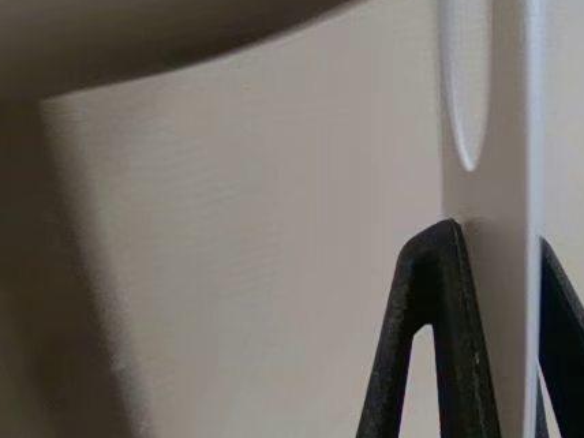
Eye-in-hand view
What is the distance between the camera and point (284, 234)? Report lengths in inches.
11.0 in
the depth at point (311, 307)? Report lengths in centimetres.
30.0 cm
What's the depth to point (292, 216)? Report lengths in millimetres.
280 mm
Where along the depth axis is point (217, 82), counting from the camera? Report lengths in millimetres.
239 mm
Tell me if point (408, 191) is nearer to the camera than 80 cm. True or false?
True
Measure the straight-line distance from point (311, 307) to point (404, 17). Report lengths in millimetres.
101 mm
